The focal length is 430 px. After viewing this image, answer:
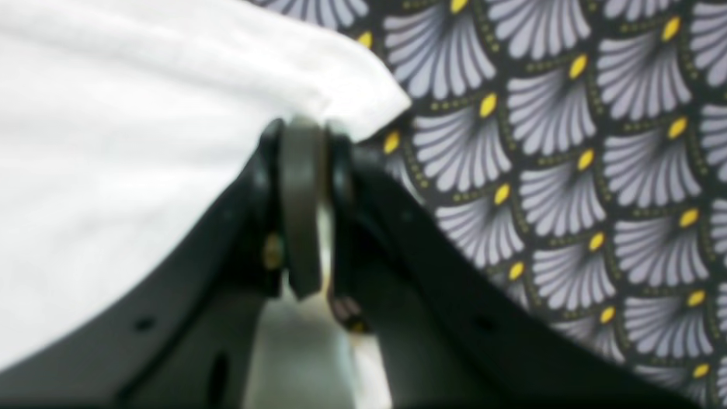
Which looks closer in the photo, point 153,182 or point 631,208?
point 153,182

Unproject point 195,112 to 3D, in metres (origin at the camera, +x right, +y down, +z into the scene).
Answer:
(-0.043, -0.023, 0.103)

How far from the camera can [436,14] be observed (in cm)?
10.9

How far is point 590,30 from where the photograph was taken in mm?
117

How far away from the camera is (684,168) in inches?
5.41

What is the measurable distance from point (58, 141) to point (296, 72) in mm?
64

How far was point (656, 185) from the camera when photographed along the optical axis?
0.454 feet

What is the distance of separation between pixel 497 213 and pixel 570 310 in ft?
0.156

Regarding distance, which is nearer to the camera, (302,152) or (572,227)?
(302,152)

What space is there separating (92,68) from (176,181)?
36 millimetres

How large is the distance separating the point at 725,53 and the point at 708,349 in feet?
0.338

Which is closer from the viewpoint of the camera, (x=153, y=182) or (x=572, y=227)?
(x=153, y=182)

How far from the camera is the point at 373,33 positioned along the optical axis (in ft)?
0.357

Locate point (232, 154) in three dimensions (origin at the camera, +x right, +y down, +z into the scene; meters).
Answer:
(-0.035, -0.013, 0.108)

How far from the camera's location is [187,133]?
0.342 feet

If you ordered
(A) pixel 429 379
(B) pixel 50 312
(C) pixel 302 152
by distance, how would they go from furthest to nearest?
(B) pixel 50 312
(C) pixel 302 152
(A) pixel 429 379

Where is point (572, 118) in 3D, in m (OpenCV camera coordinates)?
(0.058, -0.025, 0.126)

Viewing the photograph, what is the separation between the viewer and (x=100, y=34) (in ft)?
0.320

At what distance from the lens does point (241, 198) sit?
85 mm

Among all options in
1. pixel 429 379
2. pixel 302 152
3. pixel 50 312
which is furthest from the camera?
pixel 50 312

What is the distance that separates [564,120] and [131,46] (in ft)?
0.389

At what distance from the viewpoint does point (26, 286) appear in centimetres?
11.6
